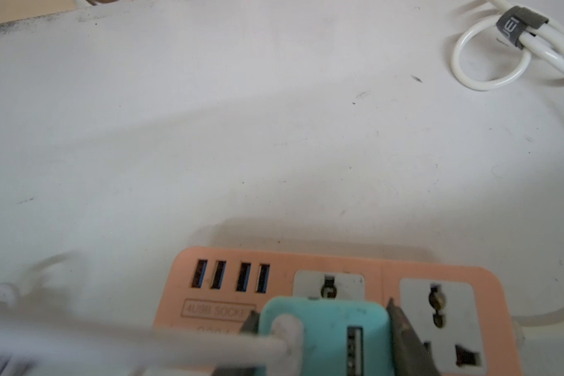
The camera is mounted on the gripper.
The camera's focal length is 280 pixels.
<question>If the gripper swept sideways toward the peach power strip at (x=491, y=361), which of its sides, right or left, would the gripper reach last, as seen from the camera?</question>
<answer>Right</answer>
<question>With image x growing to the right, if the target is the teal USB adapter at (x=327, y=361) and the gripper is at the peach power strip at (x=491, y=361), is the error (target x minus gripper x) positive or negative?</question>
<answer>Negative</answer>
